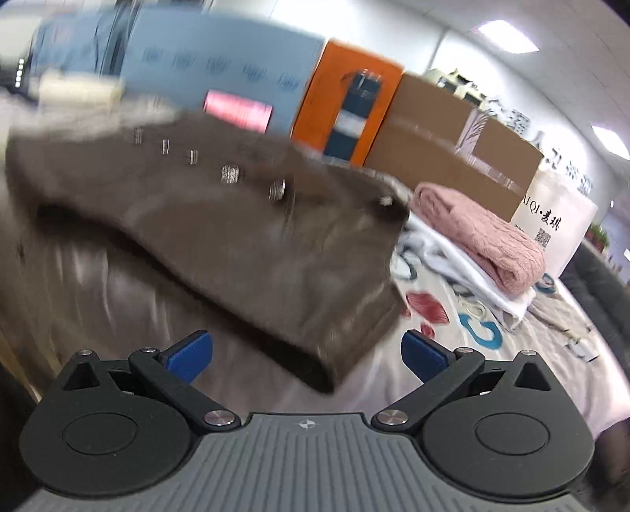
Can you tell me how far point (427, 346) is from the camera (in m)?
0.104

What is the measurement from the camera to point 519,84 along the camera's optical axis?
2965 millimetres

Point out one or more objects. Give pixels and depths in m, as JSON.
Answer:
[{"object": "folded pink knitted sweater", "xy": [484, 240], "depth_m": 0.351}]

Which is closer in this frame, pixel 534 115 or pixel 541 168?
pixel 541 168

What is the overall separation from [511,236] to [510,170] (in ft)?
1.166

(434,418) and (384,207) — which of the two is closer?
(434,418)

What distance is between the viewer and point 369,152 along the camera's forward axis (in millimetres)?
696

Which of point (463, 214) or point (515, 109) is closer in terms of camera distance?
point (463, 214)

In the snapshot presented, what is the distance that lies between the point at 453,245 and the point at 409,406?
1.183 ft

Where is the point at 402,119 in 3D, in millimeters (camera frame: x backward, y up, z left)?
(-634, 348, -235)

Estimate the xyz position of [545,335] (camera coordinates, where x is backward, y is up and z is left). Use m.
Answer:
(-0.287, -0.098, -0.319)

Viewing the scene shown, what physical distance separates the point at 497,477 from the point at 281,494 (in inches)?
1.49

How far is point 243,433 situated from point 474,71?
4771mm

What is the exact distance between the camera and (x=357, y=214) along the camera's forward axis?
0.373 m

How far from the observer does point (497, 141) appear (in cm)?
57.4

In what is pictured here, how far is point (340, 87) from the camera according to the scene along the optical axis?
0.631m

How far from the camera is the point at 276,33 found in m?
0.515

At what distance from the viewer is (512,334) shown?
27.6 cm
